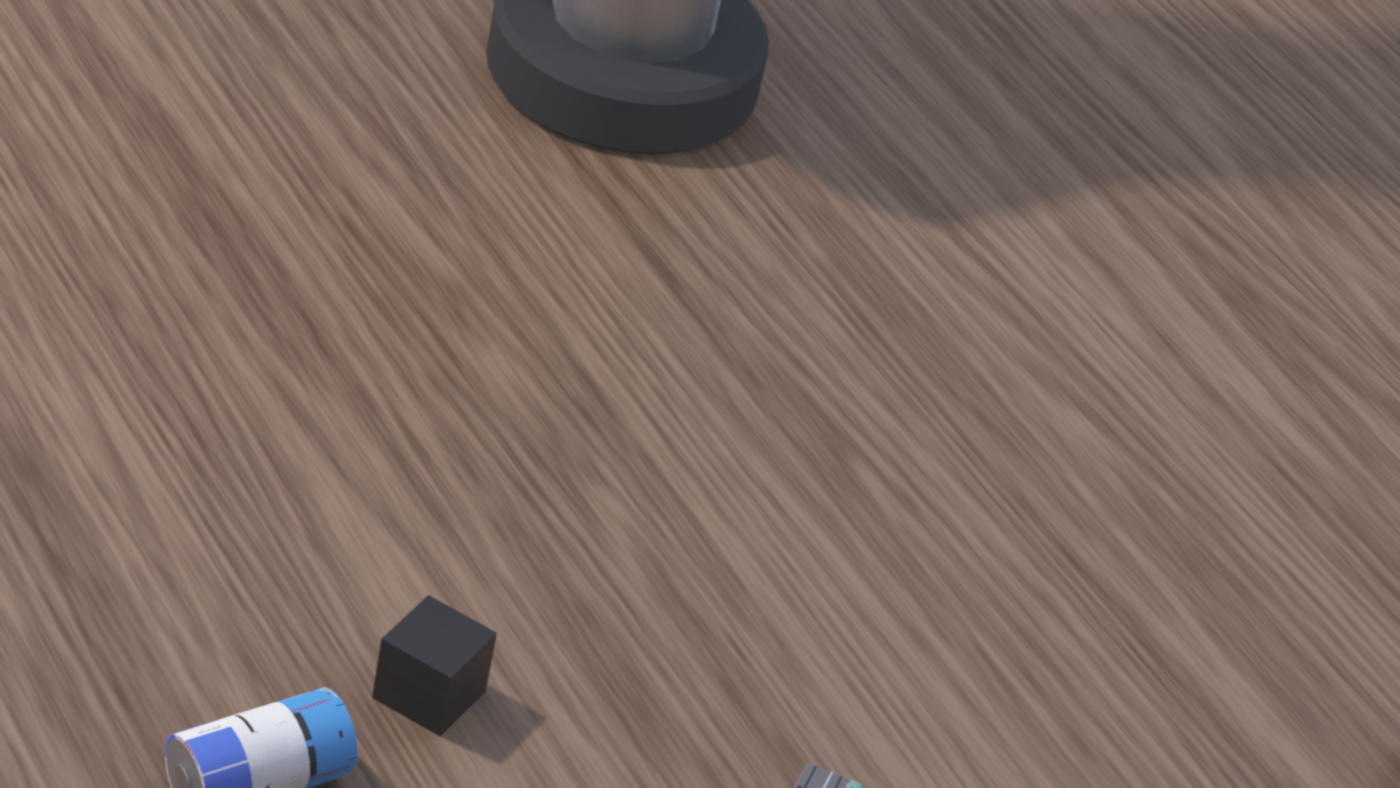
I want to know how far the battery at (267,746) is from the camera.
a. 2.1 ft
b. 4.0 ft
c. 1.1 ft
d. 7.7 ft
b.
I want to know how far the cube at (434,665) is from the camera.
a. 2.0 ft
b. 1.0 ft
c. 8.4 ft
d. 4.1 ft
d.
I want to know how far the spot at pixel (446,22) is from the camera.
a. 2.7 ft
b. 5.4 ft
c. 1.3 ft
d. 10.8 ft
b.
I want to know how far the spot at pixel (598,137) is from the camera.
a. 5.1 ft
b. 20.8 ft
c. 10.3 ft
a.
I want to know how far the spot at pixel (966,359) is from the camera.
a. 1.3 ft
b. 4.9 ft
c. 0.7 ft
d. 2.6 ft
b.
I want to know how far the spot at pixel (1185,557) is from the camera.
a. 7.2 ft
b. 3.1 ft
c. 11.0 ft
d. 4.7 ft
d.
